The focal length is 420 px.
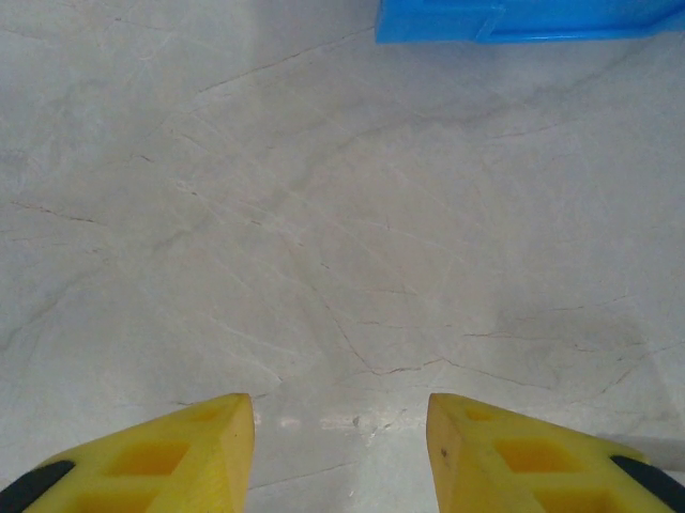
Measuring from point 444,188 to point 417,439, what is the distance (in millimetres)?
130

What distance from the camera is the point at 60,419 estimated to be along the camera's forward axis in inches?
8.44

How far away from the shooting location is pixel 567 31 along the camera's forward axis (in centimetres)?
16.7

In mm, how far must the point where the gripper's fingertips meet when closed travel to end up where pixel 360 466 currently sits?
148

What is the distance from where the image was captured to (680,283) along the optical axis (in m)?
0.209

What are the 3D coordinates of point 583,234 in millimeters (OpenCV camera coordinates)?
(122, -12, 205)

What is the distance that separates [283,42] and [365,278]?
11.7 cm

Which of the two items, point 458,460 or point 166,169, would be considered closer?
point 458,460

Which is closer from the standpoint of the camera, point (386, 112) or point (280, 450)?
point (386, 112)

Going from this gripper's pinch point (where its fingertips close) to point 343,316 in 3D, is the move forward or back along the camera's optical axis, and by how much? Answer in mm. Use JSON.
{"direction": "forward", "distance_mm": 116}

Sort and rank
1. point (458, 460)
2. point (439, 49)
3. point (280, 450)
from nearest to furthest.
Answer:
1. point (458, 460)
2. point (439, 49)
3. point (280, 450)

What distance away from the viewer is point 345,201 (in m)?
0.202

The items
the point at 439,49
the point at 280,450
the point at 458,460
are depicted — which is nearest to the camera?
the point at 458,460

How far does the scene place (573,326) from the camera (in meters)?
0.211

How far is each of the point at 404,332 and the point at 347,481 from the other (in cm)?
8.6

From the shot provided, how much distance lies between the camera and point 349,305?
0.684 ft

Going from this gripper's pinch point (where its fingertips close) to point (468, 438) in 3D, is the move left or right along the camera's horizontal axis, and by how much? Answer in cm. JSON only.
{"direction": "right", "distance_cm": 2.1}

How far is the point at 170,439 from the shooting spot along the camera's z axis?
70mm

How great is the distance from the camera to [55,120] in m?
0.195

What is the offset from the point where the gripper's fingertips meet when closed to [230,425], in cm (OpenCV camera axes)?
(-2.0, -0.5, -1.8)

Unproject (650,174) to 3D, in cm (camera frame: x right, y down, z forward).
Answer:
(15.2, -4.0, 20.2)

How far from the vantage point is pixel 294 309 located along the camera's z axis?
0.683 feet

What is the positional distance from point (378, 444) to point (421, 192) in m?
0.131

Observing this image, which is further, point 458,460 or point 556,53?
point 556,53

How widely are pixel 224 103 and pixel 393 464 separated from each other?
0.658ft

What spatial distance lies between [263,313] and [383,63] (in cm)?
13.2

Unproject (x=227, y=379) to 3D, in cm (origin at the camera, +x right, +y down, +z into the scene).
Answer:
(-5.5, 6.2, 21.3)
